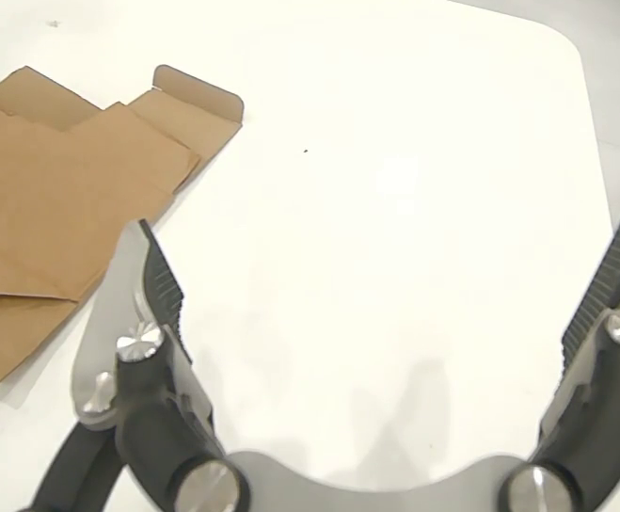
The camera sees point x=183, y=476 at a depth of 6.9 cm.
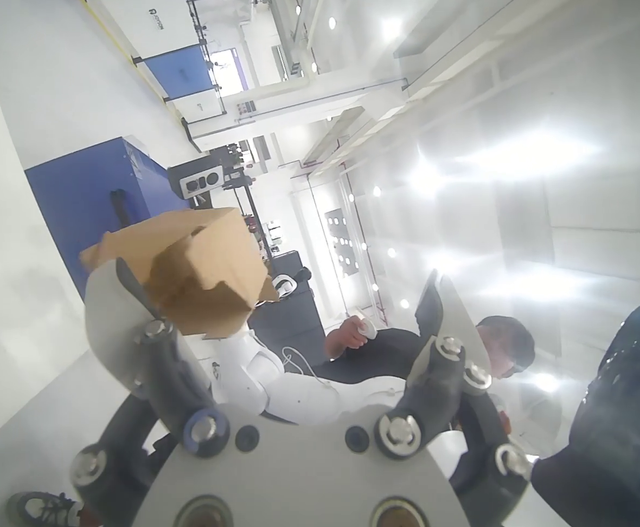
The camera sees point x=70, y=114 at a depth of 166.8 cm.
